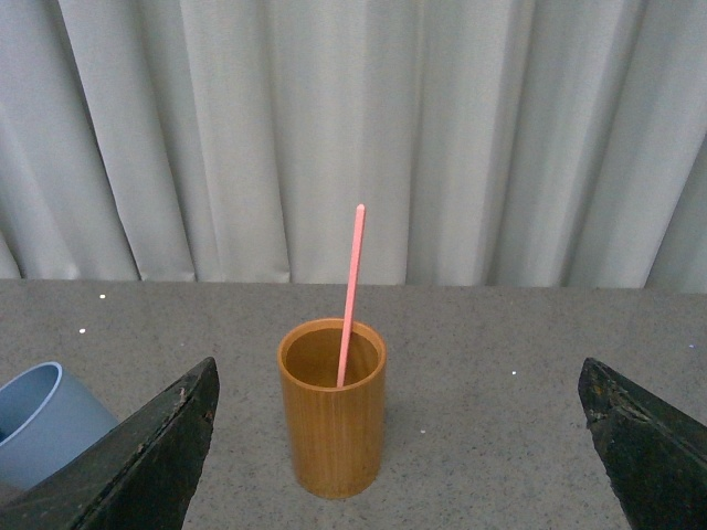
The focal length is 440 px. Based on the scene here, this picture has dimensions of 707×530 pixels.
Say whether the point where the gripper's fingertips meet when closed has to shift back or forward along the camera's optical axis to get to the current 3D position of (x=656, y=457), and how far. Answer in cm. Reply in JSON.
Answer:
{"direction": "back", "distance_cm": 2.3}

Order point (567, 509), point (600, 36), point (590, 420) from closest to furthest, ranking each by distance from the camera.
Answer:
point (590, 420)
point (567, 509)
point (600, 36)

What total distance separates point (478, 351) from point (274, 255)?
0.308m

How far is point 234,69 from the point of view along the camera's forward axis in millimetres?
491

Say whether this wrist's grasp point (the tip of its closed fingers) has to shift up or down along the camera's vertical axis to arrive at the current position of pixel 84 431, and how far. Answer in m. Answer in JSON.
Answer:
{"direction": "down", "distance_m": 0.091}

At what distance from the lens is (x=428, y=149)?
1.942 feet

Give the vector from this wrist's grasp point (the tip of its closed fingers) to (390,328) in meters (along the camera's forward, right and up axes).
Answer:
(0.464, 0.039, -0.052)

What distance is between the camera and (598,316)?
1.927 ft

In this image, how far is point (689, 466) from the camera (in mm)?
71

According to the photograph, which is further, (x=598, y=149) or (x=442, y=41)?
(x=598, y=149)

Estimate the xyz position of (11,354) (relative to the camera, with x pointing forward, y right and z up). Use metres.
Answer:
(0.522, -0.411, -0.102)

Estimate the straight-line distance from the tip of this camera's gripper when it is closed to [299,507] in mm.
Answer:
318

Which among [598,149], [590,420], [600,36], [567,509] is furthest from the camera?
[598,149]

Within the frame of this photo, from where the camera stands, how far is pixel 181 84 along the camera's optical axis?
536mm

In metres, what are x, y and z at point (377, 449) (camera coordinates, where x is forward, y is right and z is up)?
(0.364, 0.019, -0.149)

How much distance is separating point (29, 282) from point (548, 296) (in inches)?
30.32

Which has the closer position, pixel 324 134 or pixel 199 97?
pixel 199 97

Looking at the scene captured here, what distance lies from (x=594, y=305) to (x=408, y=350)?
287mm

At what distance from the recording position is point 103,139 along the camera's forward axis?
0.529 m

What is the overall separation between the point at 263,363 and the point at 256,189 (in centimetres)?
22.4

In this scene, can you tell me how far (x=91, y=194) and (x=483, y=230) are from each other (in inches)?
21.04

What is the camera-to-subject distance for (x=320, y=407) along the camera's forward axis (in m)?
0.311

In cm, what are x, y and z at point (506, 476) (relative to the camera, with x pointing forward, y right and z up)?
(38.4, 13.4, -18.1)

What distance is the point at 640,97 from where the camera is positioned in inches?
21.75

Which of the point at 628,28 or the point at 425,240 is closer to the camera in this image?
the point at 628,28

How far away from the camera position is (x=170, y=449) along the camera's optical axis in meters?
0.078

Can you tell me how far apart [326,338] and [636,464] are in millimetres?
298
